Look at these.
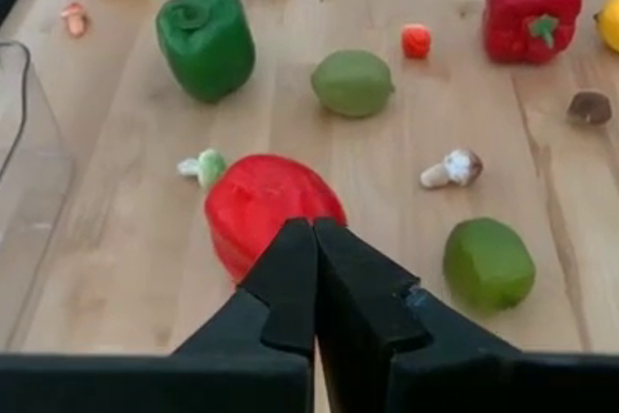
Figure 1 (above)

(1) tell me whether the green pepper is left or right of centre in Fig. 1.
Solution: left
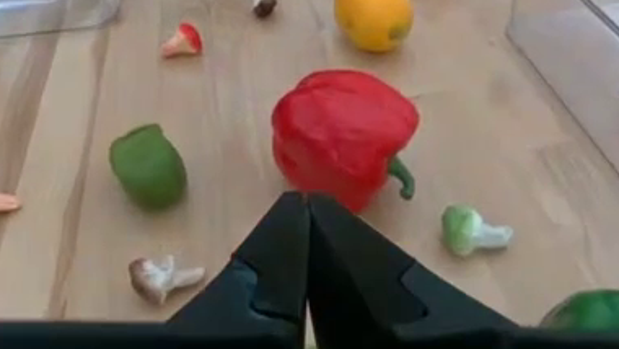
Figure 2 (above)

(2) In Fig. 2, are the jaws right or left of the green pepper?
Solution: right
